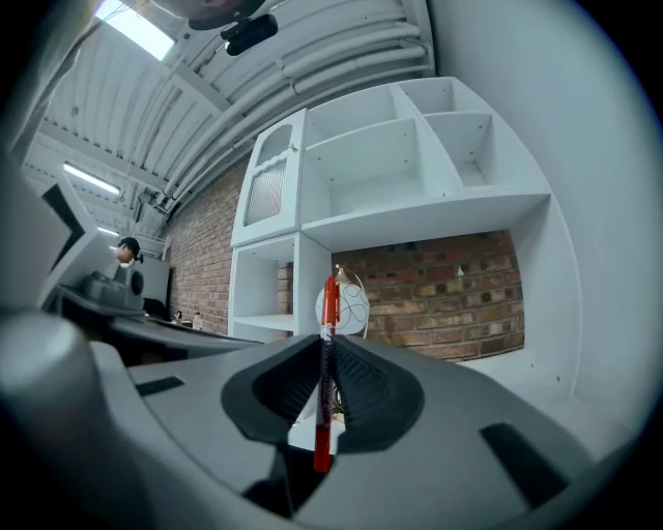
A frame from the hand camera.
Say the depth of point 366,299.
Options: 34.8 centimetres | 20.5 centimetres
34.8 centimetres

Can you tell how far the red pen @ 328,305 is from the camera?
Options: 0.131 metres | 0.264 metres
0.131 metres

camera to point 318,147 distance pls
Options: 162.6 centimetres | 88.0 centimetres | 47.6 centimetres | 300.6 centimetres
47.6 centimetres

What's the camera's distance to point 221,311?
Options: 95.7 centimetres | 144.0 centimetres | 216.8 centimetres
95.7 centimetres

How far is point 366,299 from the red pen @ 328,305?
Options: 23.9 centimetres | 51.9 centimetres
23.9 centimetres

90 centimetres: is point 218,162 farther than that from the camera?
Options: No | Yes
Yes

